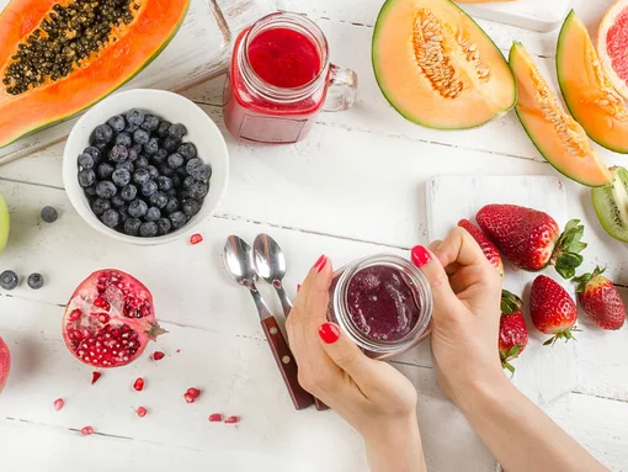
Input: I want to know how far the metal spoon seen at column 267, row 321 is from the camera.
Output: 0.834 m
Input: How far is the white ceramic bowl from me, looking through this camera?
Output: 0.818 m
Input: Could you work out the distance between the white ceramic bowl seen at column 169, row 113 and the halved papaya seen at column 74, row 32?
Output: 0.089 m
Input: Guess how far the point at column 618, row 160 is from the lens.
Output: 0.912 m
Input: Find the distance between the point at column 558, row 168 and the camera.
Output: 0.886 m
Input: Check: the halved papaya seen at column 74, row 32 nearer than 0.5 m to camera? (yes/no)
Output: No
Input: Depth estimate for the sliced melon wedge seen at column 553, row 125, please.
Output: 0.880 m
